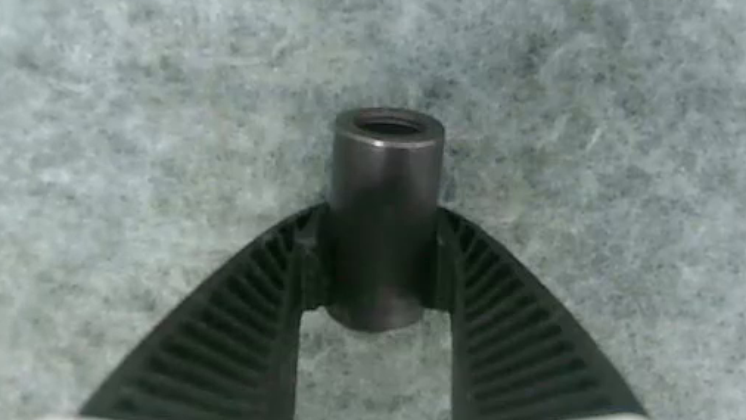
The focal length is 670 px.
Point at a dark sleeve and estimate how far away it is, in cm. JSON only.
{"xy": [387, 192], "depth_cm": 11.4}
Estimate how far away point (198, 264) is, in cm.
13.4
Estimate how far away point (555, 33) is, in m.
0.134
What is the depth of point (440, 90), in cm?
13.3
